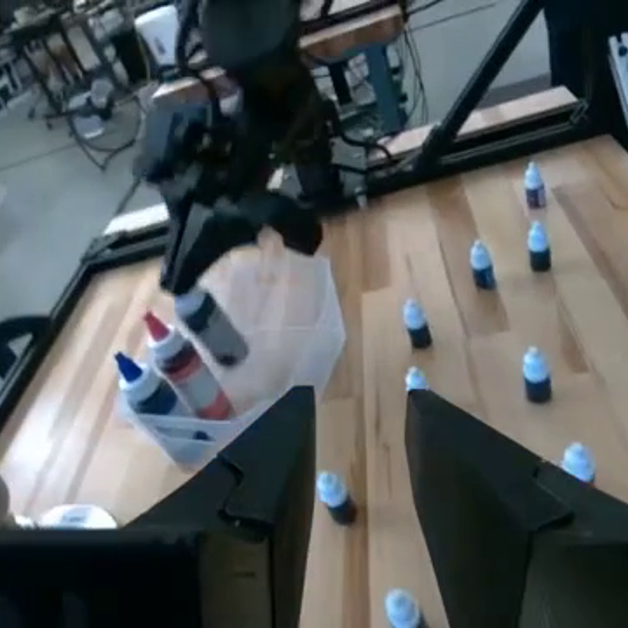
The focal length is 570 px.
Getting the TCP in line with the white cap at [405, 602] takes 0.038 meters to the right and 0.199 meters down.
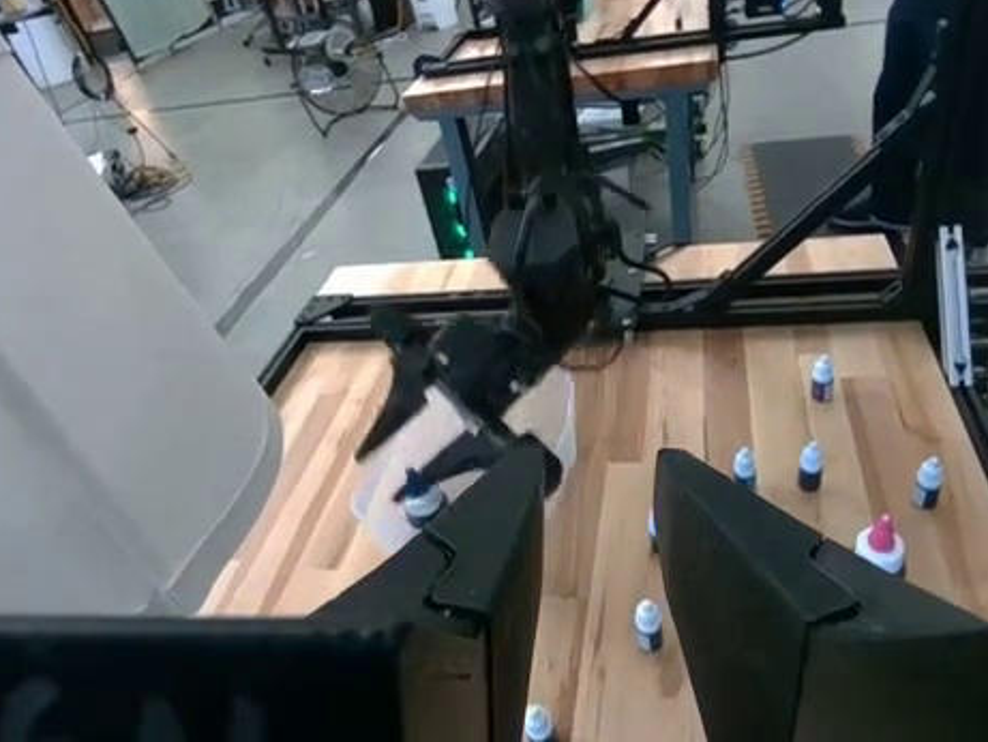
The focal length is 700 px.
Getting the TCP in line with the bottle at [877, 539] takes 0.198 meters to the right and 0.198 meters down.
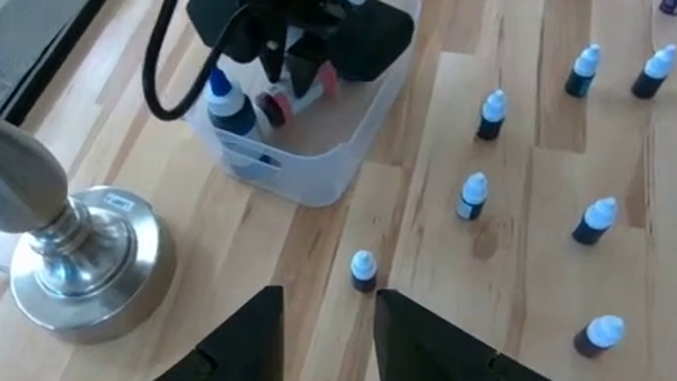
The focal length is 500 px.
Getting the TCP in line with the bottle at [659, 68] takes 0.295 meters to the right and 0.041 meters up.
